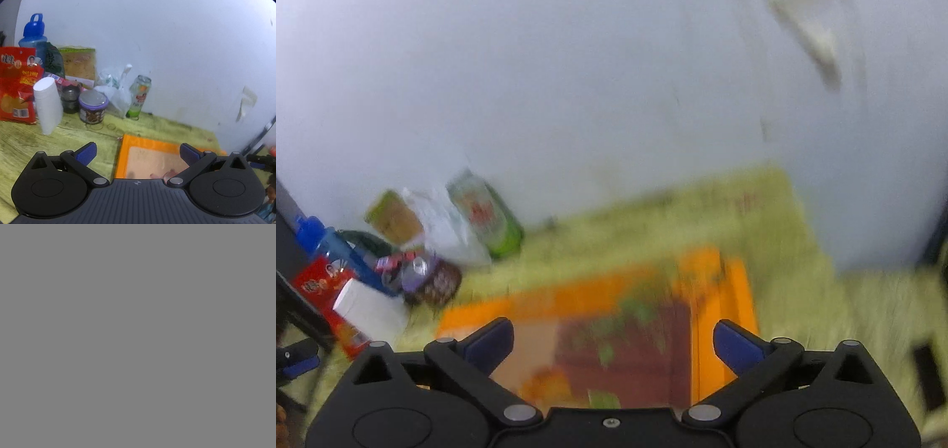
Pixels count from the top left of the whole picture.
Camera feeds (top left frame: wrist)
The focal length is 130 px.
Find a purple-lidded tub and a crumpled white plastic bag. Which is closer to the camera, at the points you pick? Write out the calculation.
Purple-lidded tub: pixel (93, 107), depth ≈ 38.0 cm
Crumpled white plastic bag: pixel (117, 95), depth ≈ 42.3 cm
Comparison: 38.0 < 42.3
Closer to the camera: purple-lidded tub
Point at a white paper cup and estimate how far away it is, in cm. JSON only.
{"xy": [48, 107], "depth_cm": 28.8}
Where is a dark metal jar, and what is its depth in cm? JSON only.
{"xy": [70, 98], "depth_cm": 38.6}
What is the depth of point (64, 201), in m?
0.042
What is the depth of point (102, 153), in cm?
35.6
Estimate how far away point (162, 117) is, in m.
0.598
